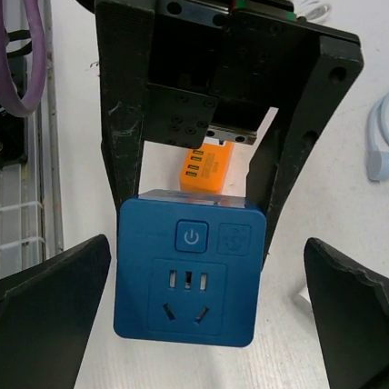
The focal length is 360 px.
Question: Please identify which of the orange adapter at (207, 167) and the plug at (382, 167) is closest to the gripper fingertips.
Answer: the orange adapter

